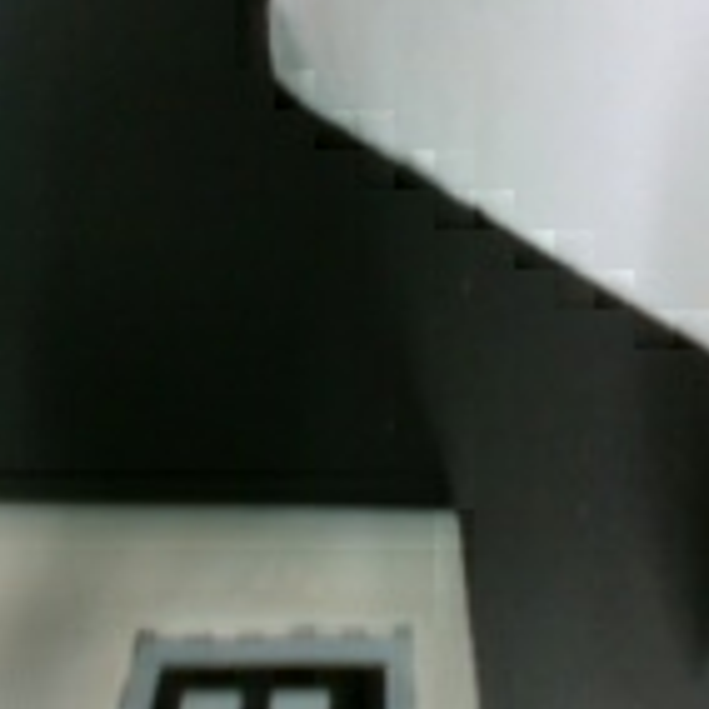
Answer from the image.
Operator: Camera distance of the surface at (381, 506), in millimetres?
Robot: 90 mm
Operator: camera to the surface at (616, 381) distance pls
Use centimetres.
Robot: 8.7 cm
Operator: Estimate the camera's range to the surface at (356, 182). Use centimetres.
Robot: 8.3 cm
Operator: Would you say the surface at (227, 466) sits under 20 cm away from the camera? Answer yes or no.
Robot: yes
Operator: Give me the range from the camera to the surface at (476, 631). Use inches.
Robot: 3.7 in
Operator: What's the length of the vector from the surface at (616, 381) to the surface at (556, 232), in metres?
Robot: 0.012 m
